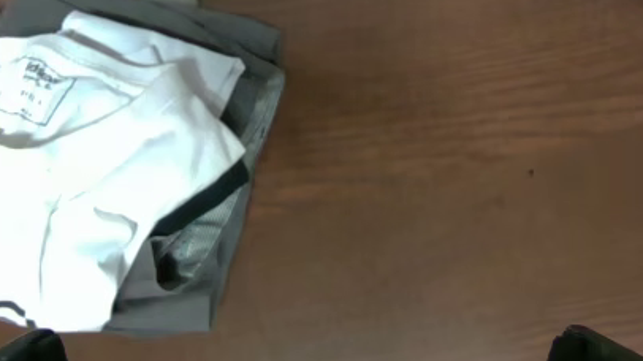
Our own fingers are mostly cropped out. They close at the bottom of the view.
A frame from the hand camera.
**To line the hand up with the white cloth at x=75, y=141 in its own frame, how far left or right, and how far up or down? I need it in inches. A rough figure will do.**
left 6 in and down 2 in

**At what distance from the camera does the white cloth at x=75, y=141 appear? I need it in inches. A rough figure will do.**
13 in

